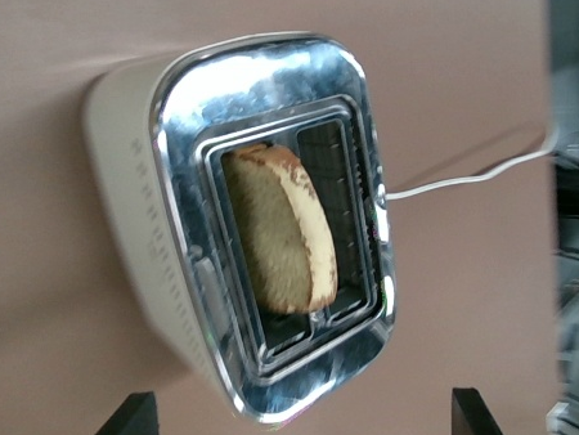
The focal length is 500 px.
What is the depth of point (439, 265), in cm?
69.1
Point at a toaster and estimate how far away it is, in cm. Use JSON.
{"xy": [182, 255], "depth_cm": 27.5}
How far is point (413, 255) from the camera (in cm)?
65.5
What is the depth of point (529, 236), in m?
0.821
